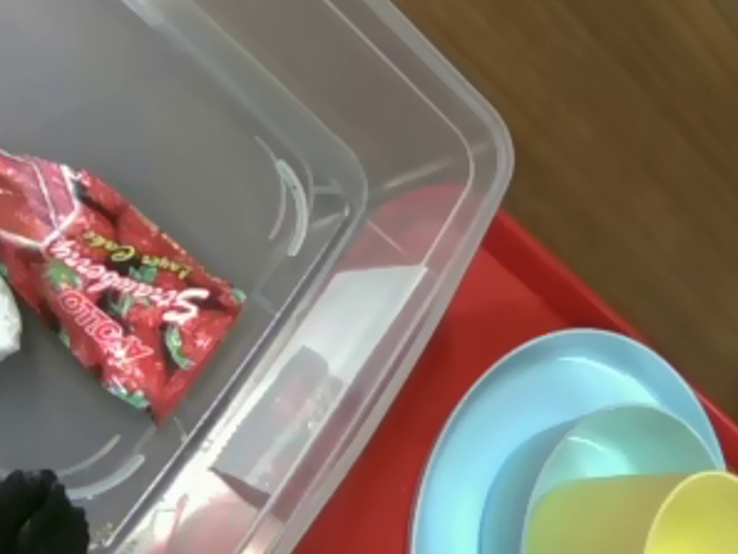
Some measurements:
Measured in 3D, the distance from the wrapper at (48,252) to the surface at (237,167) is 7.8cm.
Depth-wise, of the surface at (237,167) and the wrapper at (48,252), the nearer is the wrapper at (48,252).
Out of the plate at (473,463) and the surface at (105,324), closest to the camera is the surface at (105,324).
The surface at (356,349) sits 24.9cm from the camera.
